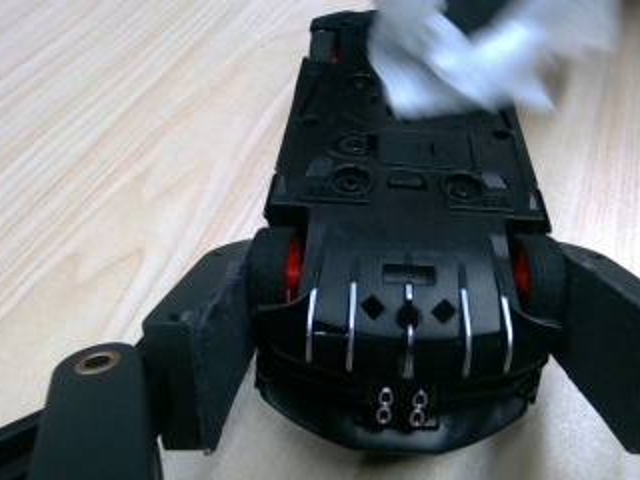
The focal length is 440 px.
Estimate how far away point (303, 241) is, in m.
0.09
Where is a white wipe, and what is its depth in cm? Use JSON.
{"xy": [451, 73], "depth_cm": 11.7}
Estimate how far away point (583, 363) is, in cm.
8.0
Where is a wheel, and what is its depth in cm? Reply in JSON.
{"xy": [537, 253], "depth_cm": 8.3}
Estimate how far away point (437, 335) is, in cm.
7.3
